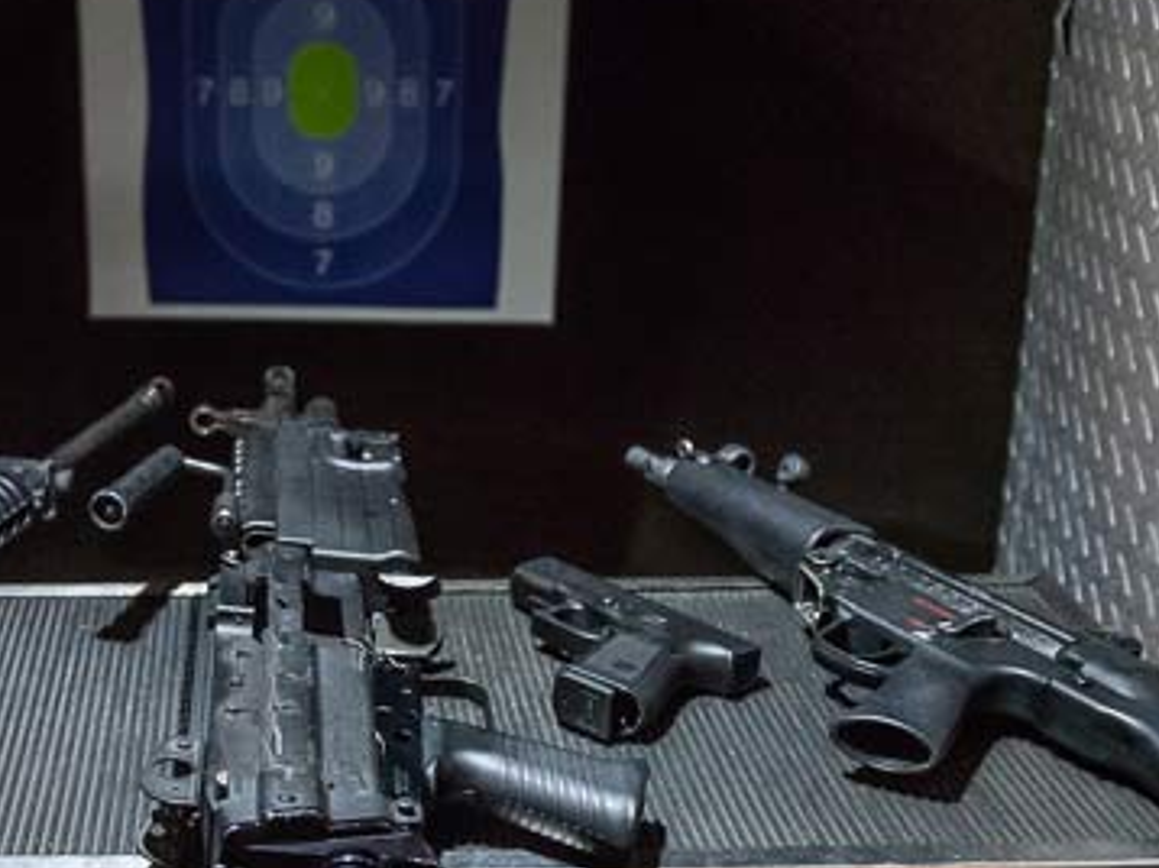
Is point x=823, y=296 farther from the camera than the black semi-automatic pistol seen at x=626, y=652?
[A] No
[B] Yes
B

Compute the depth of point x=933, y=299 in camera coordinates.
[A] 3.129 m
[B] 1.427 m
B

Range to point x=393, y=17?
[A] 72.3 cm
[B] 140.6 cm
B

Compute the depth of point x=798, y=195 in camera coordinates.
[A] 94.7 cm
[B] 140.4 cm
B

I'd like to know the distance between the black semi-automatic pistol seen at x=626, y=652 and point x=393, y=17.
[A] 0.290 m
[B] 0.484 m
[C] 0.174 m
B

